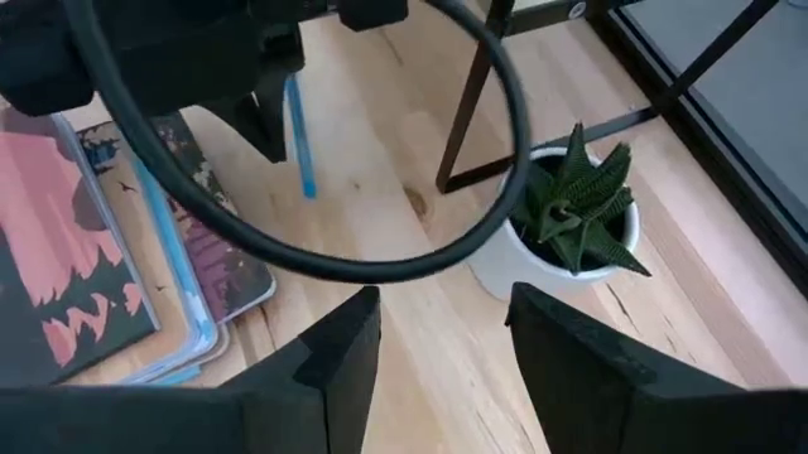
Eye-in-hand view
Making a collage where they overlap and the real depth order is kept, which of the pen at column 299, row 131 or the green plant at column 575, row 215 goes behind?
the pen

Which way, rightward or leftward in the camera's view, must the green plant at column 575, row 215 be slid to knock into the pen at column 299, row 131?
leftward

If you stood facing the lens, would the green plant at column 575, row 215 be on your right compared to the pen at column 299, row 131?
no

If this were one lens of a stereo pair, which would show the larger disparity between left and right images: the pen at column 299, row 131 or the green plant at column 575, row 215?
the green plant

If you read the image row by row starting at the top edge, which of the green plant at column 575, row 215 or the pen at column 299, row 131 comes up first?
the pen

